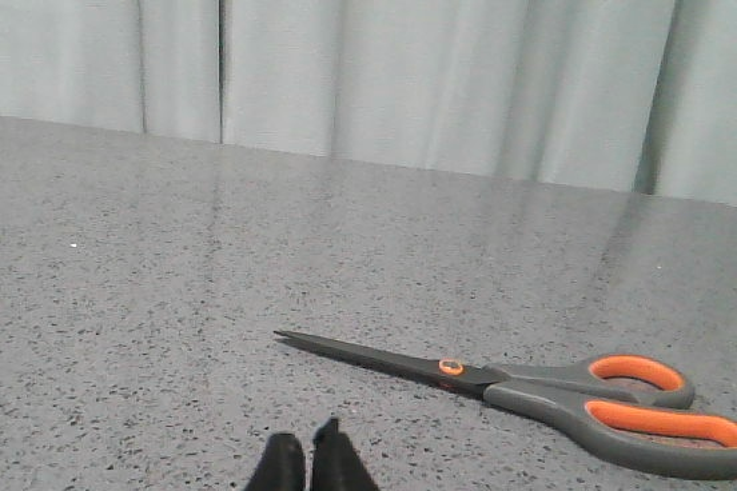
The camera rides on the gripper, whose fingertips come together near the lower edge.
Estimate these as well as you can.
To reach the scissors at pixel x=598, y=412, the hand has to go right.
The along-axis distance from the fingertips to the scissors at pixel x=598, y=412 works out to 138 mm.
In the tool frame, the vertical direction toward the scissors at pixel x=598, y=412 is down.
